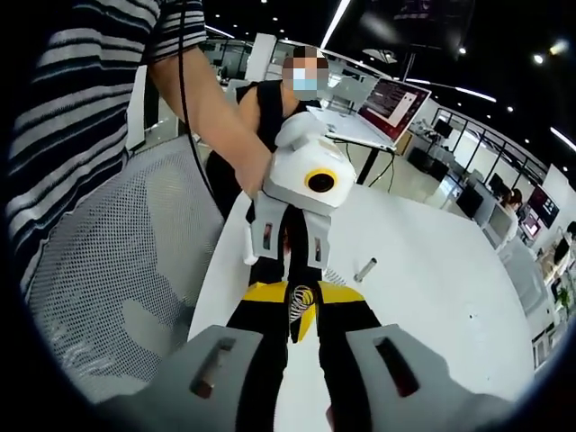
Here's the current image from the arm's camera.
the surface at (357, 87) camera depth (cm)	403.5
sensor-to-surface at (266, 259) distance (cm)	16.0
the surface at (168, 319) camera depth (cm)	17.9
